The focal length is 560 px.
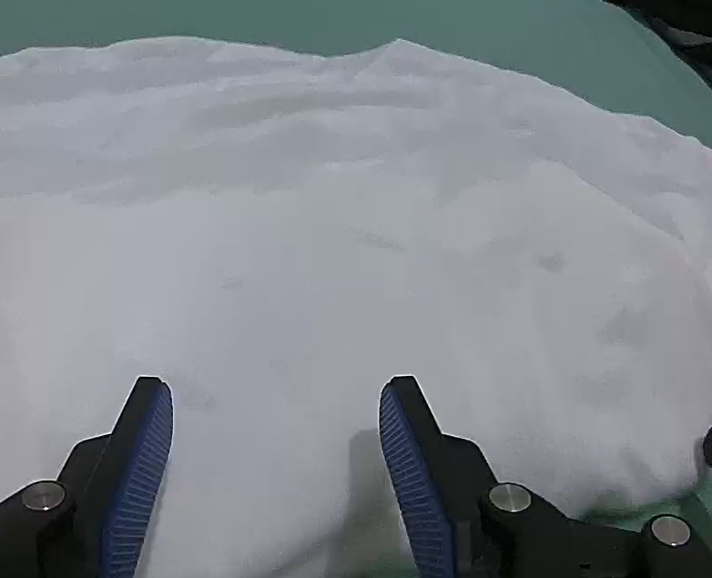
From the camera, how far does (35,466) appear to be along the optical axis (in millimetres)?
129

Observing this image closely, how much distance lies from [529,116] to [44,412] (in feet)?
0.870

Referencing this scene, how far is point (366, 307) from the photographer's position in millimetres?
175

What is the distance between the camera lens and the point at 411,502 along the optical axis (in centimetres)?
9.7

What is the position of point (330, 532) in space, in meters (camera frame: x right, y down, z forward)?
(-0.005, 0.065, 0.141)

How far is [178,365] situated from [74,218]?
6.8 cm

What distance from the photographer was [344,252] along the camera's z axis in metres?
0.185

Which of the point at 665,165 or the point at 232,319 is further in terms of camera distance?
the point at 665,165

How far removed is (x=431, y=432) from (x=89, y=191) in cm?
14.9

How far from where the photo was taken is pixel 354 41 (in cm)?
31.1

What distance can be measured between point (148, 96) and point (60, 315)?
0.127 metres

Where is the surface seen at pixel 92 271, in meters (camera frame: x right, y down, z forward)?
(-0.082, -0.005, 0.164)

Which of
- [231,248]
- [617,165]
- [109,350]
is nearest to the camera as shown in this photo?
[109,350]

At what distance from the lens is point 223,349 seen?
0.519ft

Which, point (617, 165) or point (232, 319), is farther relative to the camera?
point (617, 165)

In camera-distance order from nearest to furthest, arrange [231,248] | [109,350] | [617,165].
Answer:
[109,350] → [231,248] → [617,165]

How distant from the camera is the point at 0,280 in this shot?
0.514ft

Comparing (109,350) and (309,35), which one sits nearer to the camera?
(109,350)

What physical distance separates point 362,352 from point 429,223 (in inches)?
2.25

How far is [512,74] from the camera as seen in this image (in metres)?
0.307

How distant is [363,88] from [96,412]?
7.64 inches

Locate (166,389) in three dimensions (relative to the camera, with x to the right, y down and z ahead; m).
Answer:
(-0.040, 0.022, 0.115)

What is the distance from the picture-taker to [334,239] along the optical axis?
187 millimetres
